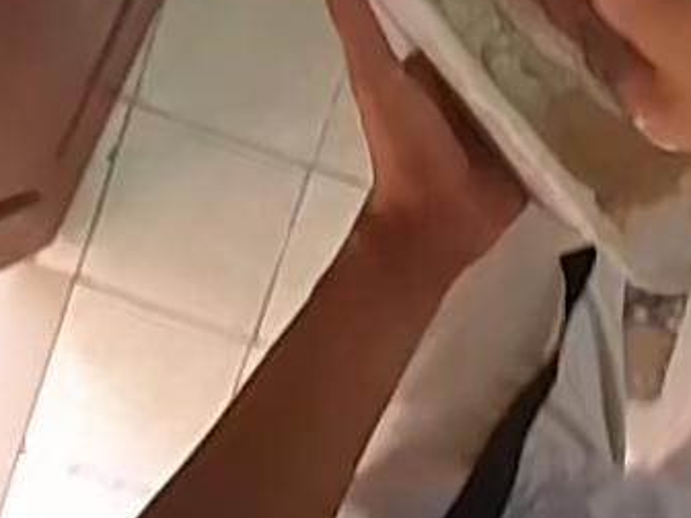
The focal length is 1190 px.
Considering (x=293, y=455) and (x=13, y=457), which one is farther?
(x=13, y=457)

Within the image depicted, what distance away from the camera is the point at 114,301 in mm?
1970

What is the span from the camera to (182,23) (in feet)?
6.06

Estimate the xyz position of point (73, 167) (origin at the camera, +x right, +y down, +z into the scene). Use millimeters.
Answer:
(-395, -135, 1775)

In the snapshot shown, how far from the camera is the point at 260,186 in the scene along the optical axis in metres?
2.00

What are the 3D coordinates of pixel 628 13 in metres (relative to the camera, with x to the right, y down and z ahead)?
(0.088, -0.076, 0.360)

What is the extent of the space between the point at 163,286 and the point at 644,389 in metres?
0.92

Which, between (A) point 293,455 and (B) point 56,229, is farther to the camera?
(B) point 56,229

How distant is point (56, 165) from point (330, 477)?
4.203 ft

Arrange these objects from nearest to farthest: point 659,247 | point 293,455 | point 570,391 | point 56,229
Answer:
point 659,247
point 293,455
point 570,391
point 56,229

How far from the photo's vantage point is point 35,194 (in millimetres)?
1689

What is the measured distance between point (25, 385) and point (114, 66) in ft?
1.79

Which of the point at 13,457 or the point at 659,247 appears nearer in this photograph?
the point at 659,247

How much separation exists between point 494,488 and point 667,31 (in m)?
0.35

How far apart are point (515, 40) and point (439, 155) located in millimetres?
60

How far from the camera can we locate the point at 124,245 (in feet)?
6.40

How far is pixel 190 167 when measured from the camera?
6.406ft

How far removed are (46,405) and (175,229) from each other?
0.34 m

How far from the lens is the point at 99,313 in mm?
1964

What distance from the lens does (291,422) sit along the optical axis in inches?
20.12

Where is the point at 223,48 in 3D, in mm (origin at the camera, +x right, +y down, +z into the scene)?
(-191, -332, 1880)

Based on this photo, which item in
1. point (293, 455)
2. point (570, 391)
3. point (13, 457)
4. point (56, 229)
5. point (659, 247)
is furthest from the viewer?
point (13, 457)

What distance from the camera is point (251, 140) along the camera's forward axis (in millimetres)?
1965
